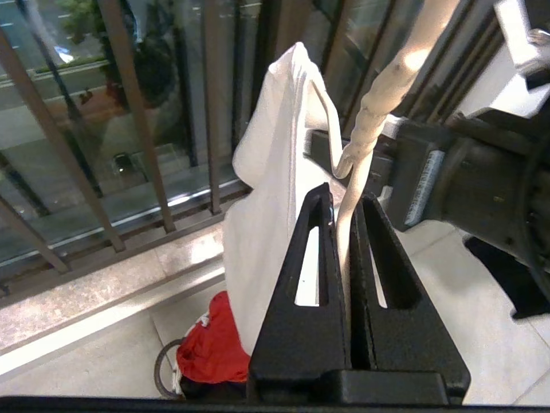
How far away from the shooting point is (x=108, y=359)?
112.2 cm

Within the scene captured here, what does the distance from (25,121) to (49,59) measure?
11.9cm

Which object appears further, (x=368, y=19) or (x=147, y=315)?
(x=147, y=315)

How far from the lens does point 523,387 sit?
123.1 centimetres

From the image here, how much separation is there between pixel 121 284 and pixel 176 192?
273mm

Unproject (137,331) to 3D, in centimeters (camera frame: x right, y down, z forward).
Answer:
(-42.1, 38.4, 117.1)

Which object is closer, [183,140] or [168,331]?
[183,140]

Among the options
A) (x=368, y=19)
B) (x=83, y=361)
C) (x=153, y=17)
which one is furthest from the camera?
(x=83, y=361)

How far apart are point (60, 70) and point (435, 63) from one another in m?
0.910

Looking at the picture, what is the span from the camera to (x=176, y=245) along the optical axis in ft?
3.444

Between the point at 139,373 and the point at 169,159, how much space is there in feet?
2.190

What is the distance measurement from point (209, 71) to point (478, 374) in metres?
1.294

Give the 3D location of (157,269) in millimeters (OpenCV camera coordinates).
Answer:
(-310, 167, 1014)

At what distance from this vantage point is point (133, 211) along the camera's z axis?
3.185ft

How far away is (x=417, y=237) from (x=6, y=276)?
1305 mm

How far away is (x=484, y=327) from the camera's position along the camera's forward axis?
51.81 inches

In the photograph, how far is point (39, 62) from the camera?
549mm

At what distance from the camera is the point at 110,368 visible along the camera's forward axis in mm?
1112

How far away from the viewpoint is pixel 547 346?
1.313 meters

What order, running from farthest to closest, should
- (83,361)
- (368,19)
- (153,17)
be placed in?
(83,361) > (368,19) > (153,17)

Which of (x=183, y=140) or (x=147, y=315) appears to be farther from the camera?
(x=147, y=315)

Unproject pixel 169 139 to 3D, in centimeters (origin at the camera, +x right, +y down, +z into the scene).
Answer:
(-22.5, -14.2, 81.6)

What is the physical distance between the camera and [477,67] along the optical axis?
1136mm
